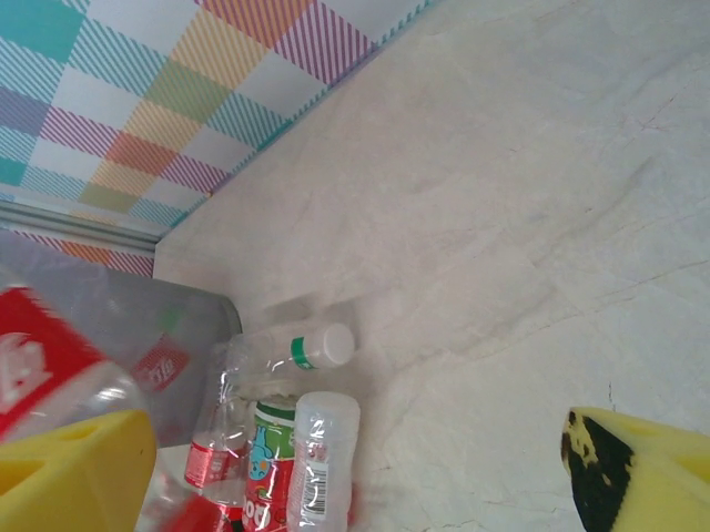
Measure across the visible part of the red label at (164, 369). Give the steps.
True span ~ 4.2 cm
Opposite edges: (147, 354), (174, 379)
Span in the image = sqrt((174 - 147)**2 + (379 - 354)**2) = 37 px
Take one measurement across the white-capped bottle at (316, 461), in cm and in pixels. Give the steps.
True span ~ 4.7 cm
Opposite edges: (295, 460), (351, 465)
Span in the image = sqrt((351 - 295)**2 + (465 - 460)**2) = 56 px
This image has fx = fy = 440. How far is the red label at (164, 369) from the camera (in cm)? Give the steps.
Depth = focal length * true span / span in the image = 440 * 4.2 / 37 = 49.9 cm
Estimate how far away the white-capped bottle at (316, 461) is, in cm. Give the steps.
Depth = focal length * true span / span in the image = 440 * 4.7 / 56 = 36.9 cm
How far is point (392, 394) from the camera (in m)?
0.378
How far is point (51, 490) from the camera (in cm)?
6.4
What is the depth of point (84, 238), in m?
0.878
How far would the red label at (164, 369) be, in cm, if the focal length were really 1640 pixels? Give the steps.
Depth = focal length * true span / span in the image = 1640 * 4.2 / 37 = 186.2 cm
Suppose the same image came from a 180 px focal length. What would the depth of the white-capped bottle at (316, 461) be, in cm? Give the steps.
Depth = focal length * true span / span in the image = 180 * 4.7 / 56 = 15.1 cm
